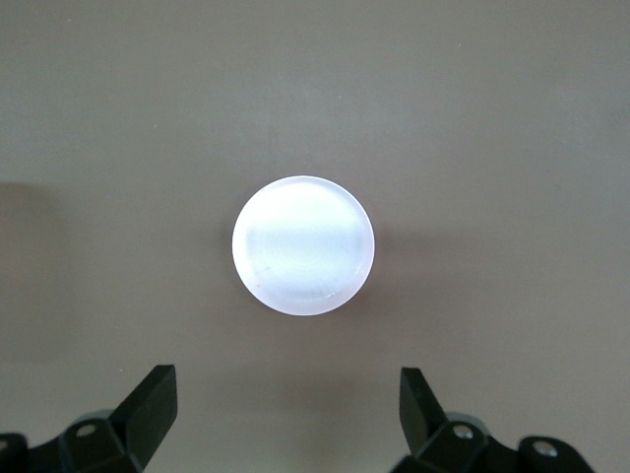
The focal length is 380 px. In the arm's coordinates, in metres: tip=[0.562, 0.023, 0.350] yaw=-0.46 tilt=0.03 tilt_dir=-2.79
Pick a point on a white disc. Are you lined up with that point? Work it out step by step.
White disc: at (302, 238)
Where the gripper would land: (312, 246)
Error right in the picture: about -0.013 m
Error up in the picture: about 0.009 m
Picture right, in the arm's axes = (cos(yaw), sin(yaw)) = (cos(-0.46), sin(-0.46)) = (0.896, -0.444)
Picture up, in the arm's axes = (-sin(yaw), cos(yaw)) = (0.444, 0.896)
Move = error right * picture right + error up * picture up = -0.013 * (0.896, -0.444) + 0.009 * (0.444, 0.896) = (-0.008, 0.014) m
New position = tip + move = (0.562, 0.023) + (-0.008, 0.014) = (0.554, 0.037) m
Distance to move = sqrt((-0.008)^2 + 0.014^2) = 0.016 m
Lined up (within 0.02 m)? 0.016 < 0.02, so yes
